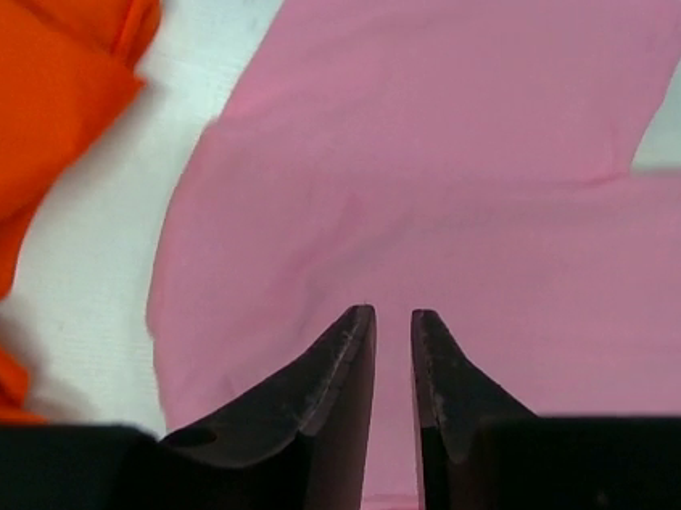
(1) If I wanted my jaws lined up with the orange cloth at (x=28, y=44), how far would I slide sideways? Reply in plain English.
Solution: I need to move sideways to line up with the orange cloth at (x=28, y=44), and the move is 5.5 in to the left.
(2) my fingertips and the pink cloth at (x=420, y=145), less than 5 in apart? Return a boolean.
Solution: false
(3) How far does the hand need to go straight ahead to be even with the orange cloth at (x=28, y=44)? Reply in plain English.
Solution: Projected onto the approach axis, the distance from the fingertips to the orange cloth at (x=28, y=44) comes to 4.8 in.
